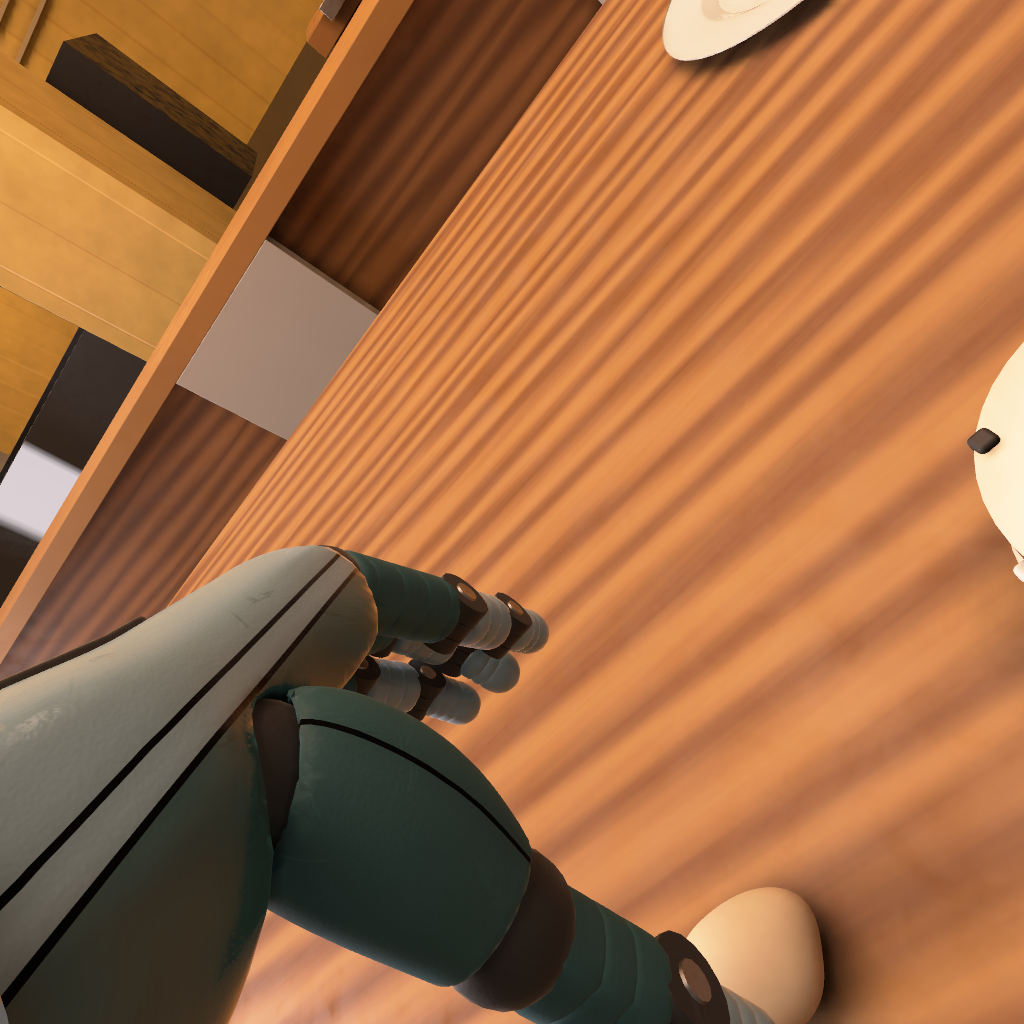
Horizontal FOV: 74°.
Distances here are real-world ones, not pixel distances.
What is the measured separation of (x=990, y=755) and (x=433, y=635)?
0.263 m

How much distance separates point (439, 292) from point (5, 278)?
179.0cm

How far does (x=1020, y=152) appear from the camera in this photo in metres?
0.383

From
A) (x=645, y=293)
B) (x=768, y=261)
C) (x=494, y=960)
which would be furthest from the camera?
(x=645, y=293)

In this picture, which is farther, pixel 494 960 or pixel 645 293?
pixel 645 293

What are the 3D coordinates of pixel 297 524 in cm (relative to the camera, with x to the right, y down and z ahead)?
(-33.0, 1.9, 104.3)

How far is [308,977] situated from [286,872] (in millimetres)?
610

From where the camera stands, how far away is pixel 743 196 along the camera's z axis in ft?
1.822

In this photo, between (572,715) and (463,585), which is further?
(572,715)

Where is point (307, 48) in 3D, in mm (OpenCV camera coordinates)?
(-1377, -3122, 4568)

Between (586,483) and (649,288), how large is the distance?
19.1cm

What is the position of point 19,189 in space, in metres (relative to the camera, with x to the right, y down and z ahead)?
(-1.389, -0.909, 1.913)

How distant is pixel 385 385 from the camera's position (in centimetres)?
100.7

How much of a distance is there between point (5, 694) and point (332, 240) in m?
1.610

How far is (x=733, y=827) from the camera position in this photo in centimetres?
34.6

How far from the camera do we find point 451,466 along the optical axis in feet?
2.434

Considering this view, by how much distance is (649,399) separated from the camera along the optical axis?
1.762 ft

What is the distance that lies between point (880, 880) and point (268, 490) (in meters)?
1.144

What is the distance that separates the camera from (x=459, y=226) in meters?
1.057

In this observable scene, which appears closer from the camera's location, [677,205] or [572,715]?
[572,715]

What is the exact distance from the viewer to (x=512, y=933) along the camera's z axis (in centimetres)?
8.1

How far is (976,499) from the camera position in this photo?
324mm

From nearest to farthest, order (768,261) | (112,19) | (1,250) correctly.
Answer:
(768,261) → (1,250) → (112,19)
